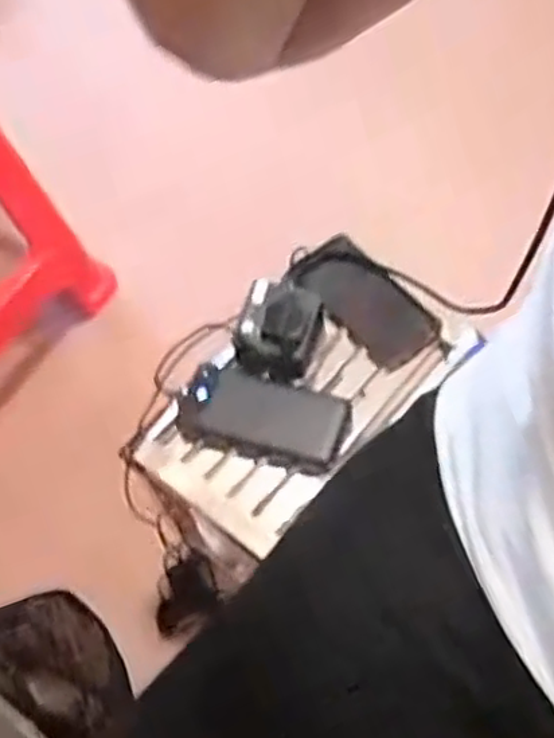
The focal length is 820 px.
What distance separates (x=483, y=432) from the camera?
38.5 cm

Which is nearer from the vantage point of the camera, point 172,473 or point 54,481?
point 172,473

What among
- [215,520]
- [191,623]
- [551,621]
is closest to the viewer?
[551,621]

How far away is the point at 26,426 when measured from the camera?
107.6cm

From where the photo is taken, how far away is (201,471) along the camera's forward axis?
760 millimetres

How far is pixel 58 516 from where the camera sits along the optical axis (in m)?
1.082

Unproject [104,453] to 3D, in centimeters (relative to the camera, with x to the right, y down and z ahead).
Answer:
(-23.2, 11.6, 110.7)

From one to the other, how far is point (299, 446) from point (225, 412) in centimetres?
7.6

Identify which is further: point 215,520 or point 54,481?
point 54,481

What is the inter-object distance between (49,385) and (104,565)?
0.818 ft

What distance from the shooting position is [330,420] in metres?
0.748

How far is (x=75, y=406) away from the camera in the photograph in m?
1.093

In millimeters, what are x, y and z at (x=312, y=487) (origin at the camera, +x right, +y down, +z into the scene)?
(32, 108, 731)

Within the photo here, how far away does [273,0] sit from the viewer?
276 mm

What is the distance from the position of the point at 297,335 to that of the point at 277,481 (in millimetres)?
136

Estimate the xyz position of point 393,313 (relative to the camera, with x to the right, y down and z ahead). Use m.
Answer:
(0.117, -0.054, 0.818)

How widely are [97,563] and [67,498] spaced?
0.096 metres

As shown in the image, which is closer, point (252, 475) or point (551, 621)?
point (551, 621)

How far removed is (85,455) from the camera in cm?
109.8

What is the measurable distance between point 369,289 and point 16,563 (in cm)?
58.9

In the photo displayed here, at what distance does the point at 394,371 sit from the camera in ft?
2.602

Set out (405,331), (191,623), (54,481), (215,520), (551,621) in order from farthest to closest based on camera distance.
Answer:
(54,481)
(191,623)
(405,331)
(215,520)
(551,621)

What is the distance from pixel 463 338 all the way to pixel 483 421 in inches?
17.25
